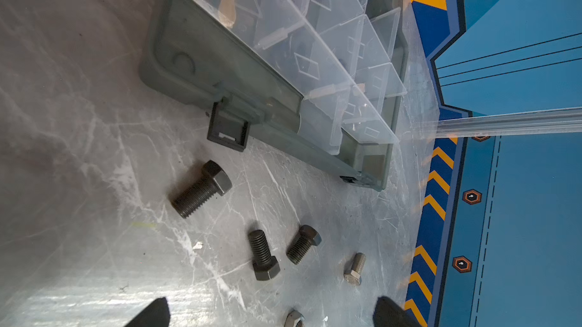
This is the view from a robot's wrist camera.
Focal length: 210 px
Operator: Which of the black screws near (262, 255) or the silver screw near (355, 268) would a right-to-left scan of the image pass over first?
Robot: the silver screw
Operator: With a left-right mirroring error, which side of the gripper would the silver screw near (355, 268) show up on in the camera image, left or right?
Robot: left
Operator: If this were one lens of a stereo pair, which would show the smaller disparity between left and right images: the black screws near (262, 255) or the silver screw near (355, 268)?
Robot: the silver screw
